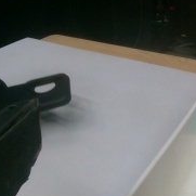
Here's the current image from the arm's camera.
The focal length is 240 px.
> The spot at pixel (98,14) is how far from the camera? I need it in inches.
Depth: 61 inches.
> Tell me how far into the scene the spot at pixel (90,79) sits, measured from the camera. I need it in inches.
Estimated at 18 inches.
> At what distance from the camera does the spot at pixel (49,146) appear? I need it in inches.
It's roughly 12 inches from the lens.
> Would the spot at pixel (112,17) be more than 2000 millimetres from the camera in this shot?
no
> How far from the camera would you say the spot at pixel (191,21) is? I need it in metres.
The depth is 1.87 metres.
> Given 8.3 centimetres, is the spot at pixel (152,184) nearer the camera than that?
no
